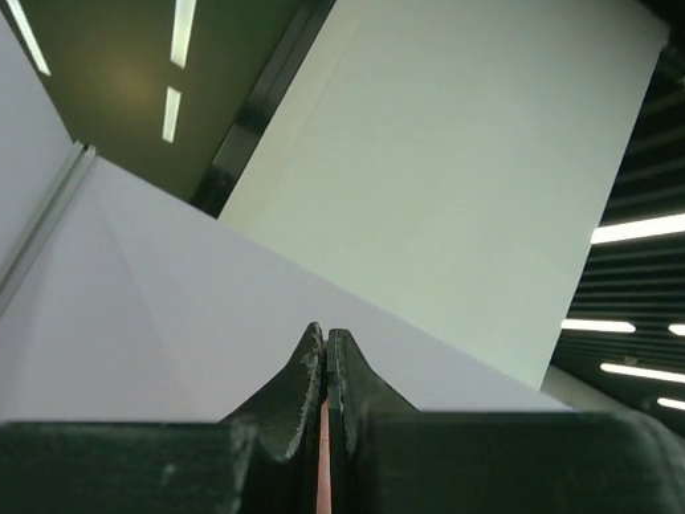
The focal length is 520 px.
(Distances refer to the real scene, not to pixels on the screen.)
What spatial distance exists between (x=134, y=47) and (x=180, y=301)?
533 millimetres

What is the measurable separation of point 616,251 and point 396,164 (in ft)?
7.330

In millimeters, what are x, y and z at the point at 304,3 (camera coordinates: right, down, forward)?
(-78, -515, 1071)

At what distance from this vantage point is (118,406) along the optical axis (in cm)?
81.3

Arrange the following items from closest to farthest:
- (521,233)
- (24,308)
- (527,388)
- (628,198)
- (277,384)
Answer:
1. (277,384)
2. (24,308)
3. (527,388)
4. (521,233)
5. (628,198)

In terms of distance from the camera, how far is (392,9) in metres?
1.137

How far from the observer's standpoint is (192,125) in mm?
1030

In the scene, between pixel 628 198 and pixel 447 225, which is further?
pixel 628 198

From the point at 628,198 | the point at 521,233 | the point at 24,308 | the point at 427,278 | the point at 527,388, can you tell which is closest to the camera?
the point at 24,308

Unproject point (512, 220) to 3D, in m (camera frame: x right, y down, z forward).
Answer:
(0.390, -0.083, 1.202)

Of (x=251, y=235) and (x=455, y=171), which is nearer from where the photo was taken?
(x=251, y=235)

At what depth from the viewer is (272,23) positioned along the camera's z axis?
1074 millimetres

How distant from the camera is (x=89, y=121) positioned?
1.039m

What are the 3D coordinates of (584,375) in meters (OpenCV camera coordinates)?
(2.094, 1.025, 4.439)

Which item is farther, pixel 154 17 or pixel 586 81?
pixel 586 81

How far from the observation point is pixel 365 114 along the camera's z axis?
1096 millimetres

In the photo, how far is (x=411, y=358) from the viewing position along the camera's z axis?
0.944 metres

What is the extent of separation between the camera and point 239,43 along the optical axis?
105.1 cm

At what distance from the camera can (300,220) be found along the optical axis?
1.034 meters

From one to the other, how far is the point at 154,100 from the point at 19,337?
1.672 feet

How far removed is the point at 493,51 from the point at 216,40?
0.625m

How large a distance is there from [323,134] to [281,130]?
0.287 ft

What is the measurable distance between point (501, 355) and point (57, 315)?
0.893 m
